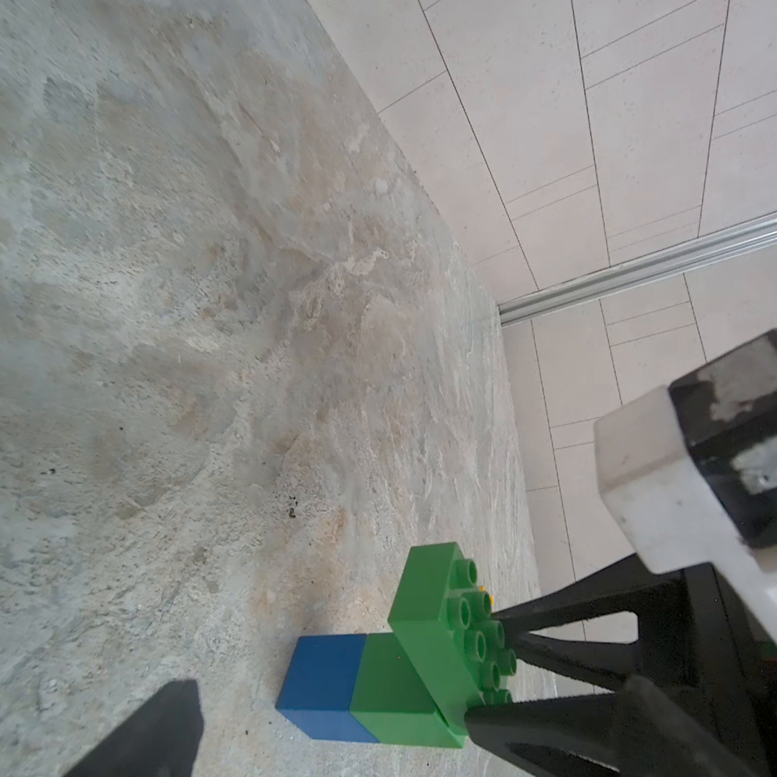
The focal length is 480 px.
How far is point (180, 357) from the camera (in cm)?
19.1
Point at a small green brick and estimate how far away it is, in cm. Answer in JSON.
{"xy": [443, 623], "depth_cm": 15.2}
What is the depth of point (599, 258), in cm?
77.2
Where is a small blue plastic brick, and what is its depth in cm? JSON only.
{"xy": [323, 667], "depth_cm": 20.5}
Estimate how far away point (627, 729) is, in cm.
8.7
